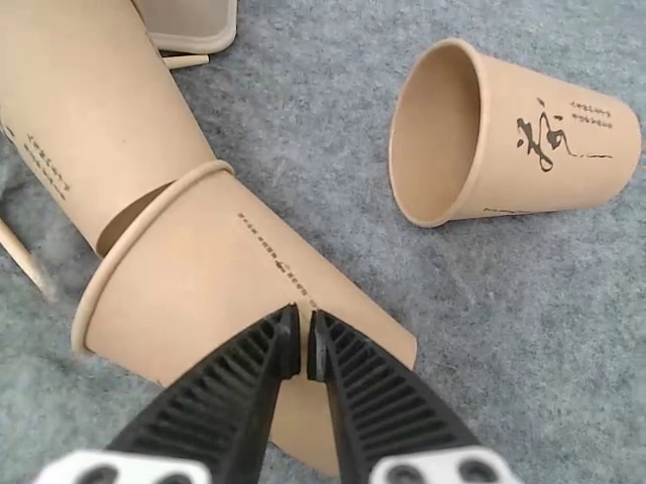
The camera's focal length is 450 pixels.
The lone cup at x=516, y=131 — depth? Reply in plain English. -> The camera sees the lone cup at x=516, y=131 at a depth of 6.1in.
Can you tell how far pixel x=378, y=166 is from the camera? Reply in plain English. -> The distance between the lens and pixel x=378, y=166 is 8.6in.
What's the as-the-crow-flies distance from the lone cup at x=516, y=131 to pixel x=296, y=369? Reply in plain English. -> The real-world distance between the lone cup at x=516, y=131 and pixel x=296, y=369 is approximately 4.2in.
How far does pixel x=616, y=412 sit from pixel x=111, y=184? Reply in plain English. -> Going straight from pixel x=111, y=184 to pixel x=616, y=412 covers 8.1in.
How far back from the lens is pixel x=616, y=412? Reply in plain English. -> The scene depth at pixel x=616, y=412 is 7.3in.
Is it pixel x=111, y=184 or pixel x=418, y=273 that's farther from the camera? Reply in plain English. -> For pixel x=111, y=184 versus pixel x=418, y=273, the deeper object is pixel x=418, y=273.
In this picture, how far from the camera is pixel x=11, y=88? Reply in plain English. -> The image puts pixel x=11, y=88 at a depth of 5.1in.
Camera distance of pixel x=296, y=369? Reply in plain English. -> From the lens, pixel x=296, y=369 is about 4.9in away.
